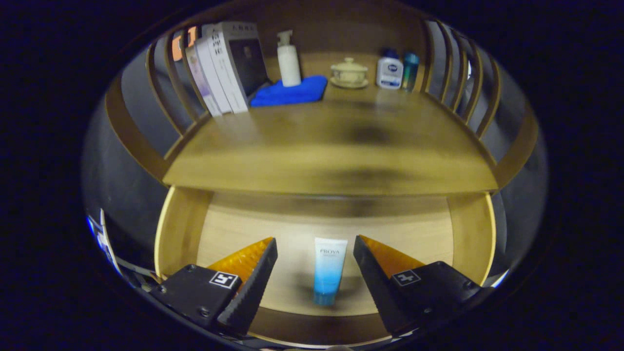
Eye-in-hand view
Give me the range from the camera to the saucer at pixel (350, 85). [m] 0.272
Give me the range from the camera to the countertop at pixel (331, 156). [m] 0.160
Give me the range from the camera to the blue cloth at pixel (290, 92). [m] 0.246
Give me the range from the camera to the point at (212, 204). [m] 0.260
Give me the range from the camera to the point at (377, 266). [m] 0.083
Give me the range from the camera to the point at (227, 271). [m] 0.071
